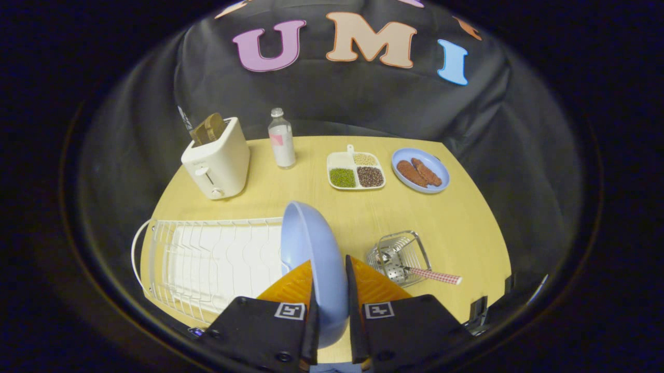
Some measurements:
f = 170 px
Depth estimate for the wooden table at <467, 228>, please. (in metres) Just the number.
0.381
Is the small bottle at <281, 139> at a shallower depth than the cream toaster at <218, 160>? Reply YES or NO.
NO
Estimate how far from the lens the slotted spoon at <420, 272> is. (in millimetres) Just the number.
214
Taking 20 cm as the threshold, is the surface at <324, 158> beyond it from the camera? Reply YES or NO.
YES
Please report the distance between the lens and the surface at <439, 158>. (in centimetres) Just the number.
59.7
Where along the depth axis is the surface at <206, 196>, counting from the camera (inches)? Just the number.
14.2
